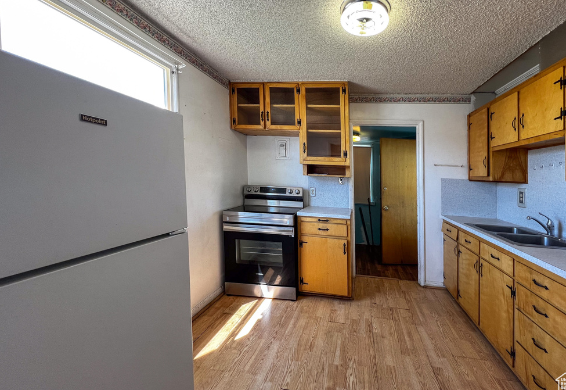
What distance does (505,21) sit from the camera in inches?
64.0

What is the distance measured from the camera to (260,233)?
2764mm

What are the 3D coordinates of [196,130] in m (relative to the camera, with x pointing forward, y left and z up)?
(2.32, 0.77, 0.58)

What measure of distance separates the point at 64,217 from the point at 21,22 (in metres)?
1.26

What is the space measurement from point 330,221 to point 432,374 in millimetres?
1449

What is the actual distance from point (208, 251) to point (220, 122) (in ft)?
4.36

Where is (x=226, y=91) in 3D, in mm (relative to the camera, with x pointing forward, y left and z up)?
(2845, 624, 1133)

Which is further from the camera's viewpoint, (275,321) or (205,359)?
(275,321)

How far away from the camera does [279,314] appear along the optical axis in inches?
98.8

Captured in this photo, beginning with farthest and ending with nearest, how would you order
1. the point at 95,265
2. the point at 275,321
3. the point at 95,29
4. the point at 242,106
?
the point at 242,106, the point at 275,321, the point at 95,29, the point at 95,265

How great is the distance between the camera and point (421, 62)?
223 cm

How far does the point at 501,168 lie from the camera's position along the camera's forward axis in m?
2.43

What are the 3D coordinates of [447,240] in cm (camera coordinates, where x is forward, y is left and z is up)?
(292, -184, -51)

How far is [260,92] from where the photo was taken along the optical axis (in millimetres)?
2854

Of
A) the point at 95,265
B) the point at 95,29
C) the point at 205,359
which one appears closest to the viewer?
the point at 95,265

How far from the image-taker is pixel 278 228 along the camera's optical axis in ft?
8.92

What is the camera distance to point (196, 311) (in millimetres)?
2417

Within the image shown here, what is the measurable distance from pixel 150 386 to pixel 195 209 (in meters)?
1.75

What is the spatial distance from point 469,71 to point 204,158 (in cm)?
260

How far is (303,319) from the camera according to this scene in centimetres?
243

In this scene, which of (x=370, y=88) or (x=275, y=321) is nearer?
(x=275, y=321)

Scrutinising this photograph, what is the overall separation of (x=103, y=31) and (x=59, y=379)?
5.69 ft

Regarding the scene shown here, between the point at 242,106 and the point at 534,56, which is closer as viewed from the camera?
the point at 534,56
